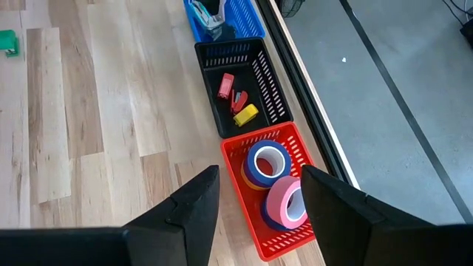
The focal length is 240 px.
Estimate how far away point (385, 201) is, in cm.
133.7
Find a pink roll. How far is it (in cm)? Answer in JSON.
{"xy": [286, 213], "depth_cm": 28.6}
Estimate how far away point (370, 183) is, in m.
1.36
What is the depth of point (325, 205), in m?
0.08
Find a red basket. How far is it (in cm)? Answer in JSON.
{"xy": [275, 242], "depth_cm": 31.1}
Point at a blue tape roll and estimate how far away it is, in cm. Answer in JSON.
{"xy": [267, 150], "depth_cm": 33.0}
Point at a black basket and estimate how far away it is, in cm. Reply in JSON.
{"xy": [237, 58], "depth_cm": 41.1}
